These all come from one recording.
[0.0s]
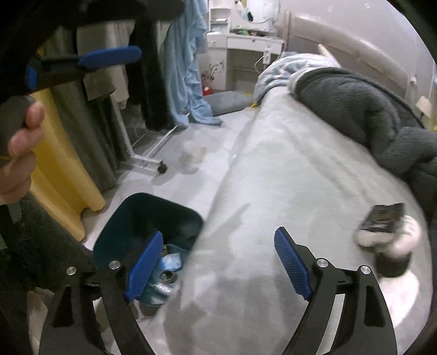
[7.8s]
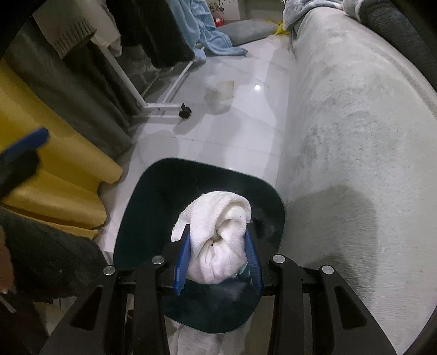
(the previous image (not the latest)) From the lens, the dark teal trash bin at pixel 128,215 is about 37.7 centimetres away.
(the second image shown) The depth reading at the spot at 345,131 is 9.6 centimetres.
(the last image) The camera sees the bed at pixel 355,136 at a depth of 8.5 centimetres.
